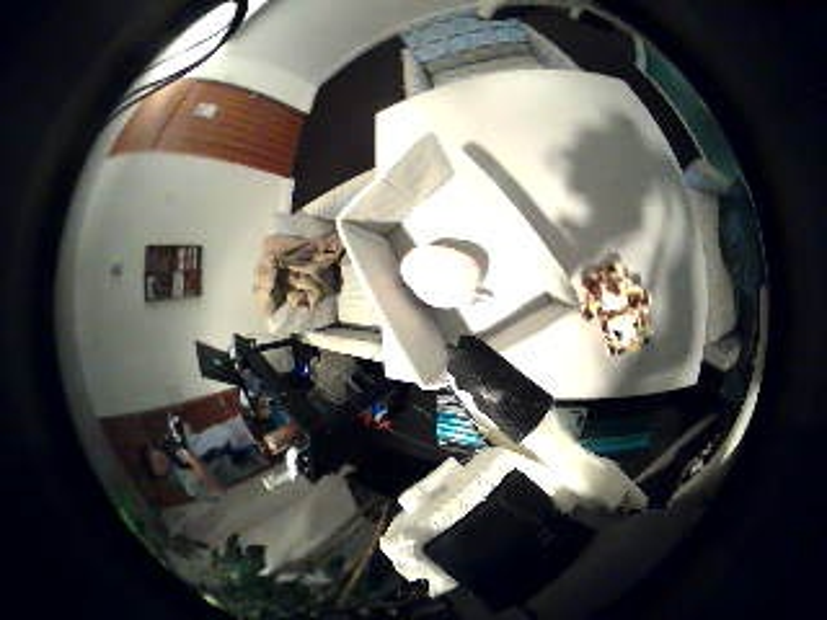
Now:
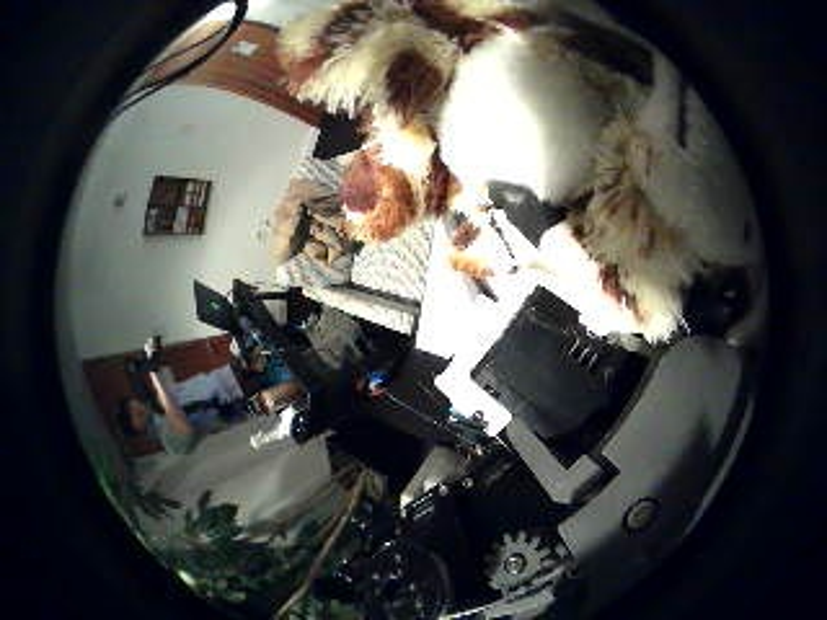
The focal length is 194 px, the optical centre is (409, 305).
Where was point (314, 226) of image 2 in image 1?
[291, 276]
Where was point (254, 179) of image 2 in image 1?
[241, 237]
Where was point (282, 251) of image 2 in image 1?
[266, 304]
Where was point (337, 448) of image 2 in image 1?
[356, 484]
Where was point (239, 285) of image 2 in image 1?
[237, 340]
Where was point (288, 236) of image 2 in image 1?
[268, 289]
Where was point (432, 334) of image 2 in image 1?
[397, 362]
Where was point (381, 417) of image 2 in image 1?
[394, 447]
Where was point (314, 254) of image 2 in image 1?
[296, 302]
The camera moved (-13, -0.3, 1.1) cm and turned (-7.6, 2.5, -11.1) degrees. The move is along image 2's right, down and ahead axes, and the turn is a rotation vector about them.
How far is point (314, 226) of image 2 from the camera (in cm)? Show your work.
Match in image 1: (291, 276)
Lens distortion: too large to triangulate
Depth by eye ≈ 77.0 cm
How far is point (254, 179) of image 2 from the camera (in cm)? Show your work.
Match in image 1: (241, 237)
Lens distortion: too large to triangulate
Depth by eye ≈ 144.1 cm
